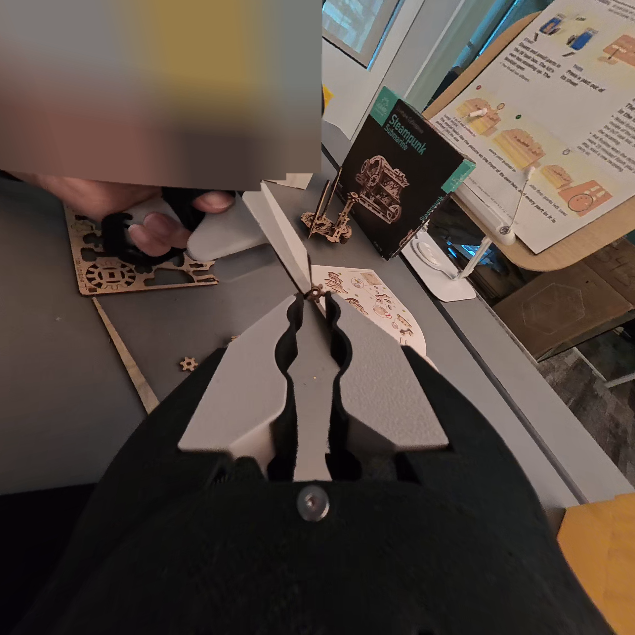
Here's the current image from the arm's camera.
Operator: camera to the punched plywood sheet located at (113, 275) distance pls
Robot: 20.9 centimetres from the camera.
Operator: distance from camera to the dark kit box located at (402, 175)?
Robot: Around 40.0 centimetres.
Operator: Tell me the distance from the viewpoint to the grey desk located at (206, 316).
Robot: Close to 23.1 centimetres.
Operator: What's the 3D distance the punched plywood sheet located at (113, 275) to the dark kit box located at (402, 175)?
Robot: About 38.9 centimetres, straight-line.
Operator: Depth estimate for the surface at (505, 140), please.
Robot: I'd say 38.2 centimetres.
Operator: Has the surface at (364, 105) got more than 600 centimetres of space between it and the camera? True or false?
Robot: false
